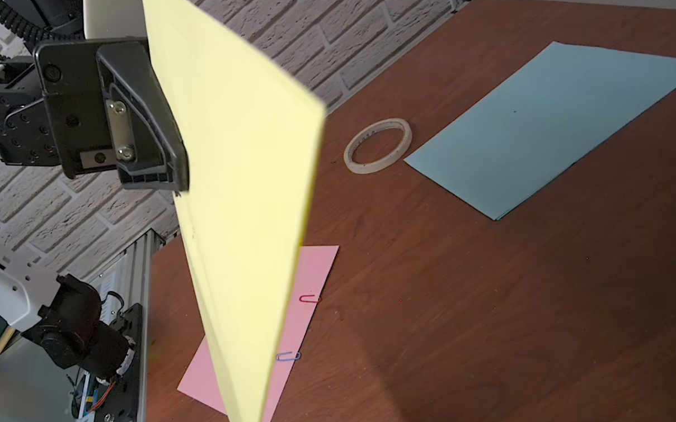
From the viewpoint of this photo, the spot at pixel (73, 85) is 0.168 m away.
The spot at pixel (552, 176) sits 0.390 m from the camera.
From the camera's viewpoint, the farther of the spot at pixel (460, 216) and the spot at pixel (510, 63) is the spot at pixel (510, 63).
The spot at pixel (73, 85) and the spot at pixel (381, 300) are 0.302 m apart.
